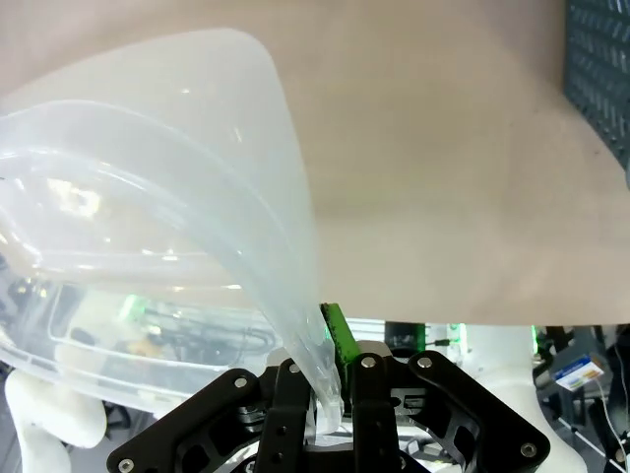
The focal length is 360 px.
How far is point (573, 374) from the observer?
48.77 inches

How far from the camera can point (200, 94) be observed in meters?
0.26

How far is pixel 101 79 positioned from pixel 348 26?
0.23 meters

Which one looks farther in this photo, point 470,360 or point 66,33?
point 470,360

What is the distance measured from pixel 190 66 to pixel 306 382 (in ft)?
0.85

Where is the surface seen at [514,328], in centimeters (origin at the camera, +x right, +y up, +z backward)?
(32.8, -14.1, -51.6)

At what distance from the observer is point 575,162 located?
259mm

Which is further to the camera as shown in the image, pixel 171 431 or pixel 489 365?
pixel 489 365

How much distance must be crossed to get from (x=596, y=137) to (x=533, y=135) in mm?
67

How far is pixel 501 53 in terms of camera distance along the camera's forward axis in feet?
0.71

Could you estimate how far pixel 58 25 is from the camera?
0.782 ft

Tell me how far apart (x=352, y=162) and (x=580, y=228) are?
0.823ft

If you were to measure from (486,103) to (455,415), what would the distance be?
0.797ft

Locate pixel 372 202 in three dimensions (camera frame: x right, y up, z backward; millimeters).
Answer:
(53, 38, -332)

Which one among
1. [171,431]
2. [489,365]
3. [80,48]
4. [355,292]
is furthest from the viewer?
[489,365]

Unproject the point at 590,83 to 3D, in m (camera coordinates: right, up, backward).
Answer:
(0.188, 0.110, -0.174)

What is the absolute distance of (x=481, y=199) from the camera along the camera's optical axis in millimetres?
307

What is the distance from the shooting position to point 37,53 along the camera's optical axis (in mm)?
259

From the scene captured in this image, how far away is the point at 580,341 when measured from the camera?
4.321 ft

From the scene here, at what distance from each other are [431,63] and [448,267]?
8.55 inches

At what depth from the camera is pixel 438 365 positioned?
0.361 feet

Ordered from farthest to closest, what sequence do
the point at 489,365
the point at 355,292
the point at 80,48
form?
1. the point at 489,365
2. the point at 355,292
3. the point at 80,48

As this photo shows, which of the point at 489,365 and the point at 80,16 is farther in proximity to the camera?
the point at 489,365
